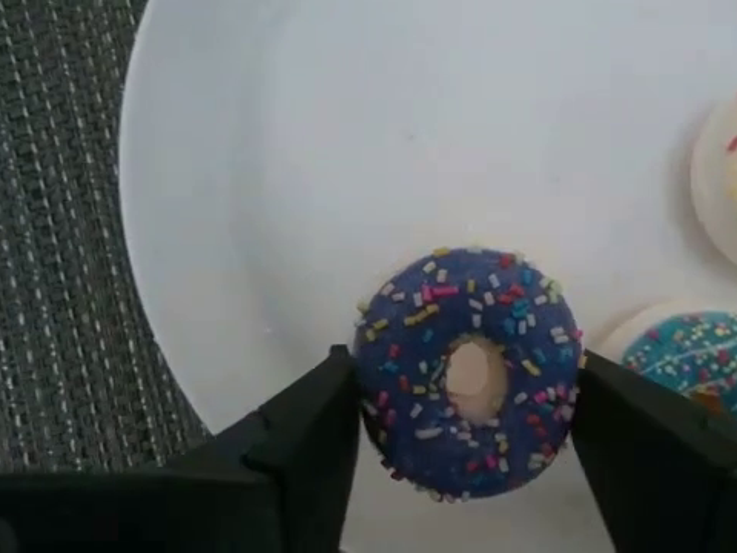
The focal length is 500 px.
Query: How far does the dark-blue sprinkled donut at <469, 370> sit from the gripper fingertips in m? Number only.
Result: 0.016
